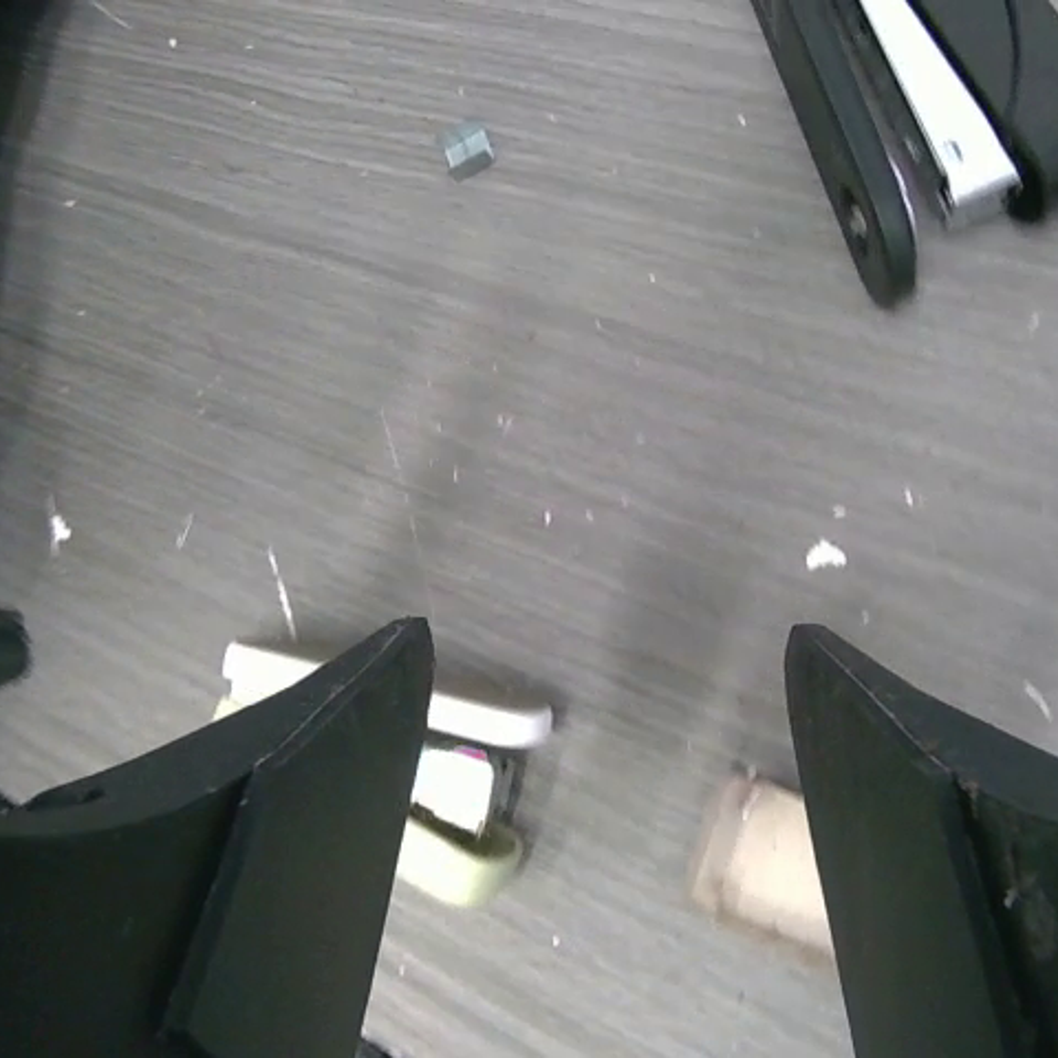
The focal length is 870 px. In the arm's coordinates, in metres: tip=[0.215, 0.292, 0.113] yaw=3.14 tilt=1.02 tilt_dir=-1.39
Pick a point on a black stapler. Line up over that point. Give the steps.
Black stapler: at (979, 93)
Where the gripper would land: (716, 643)
Offset right in the image ≈ 0.074 m
Offset up in the image ≈ 0.133 m
Image right, in the arm's axes = (cos(yaw), sin(yaw)) = (cos(3.14), sin(3.14)) = (-1.000, 0.002)
Image up, in the arm's axes = (-sin(yaw), cos(yaw)) = (-0.002, -1.000)
Move = offset right × image right + offset up × image up = 0.074 × (-1.000, 0.002) + 0.133 × (-0.002, -1.000) = (-0.074, -0.133) m
Target = tip + move = (0.215, 0.292) + (-0.074, -0.133) = (0.141, 0.159) m
Distance to move = √((-0.074)² + (-0.133)²) = 0.152 m
Lined up before the move (within 0.02 m)? 0.152 ≥ 0.02, so no
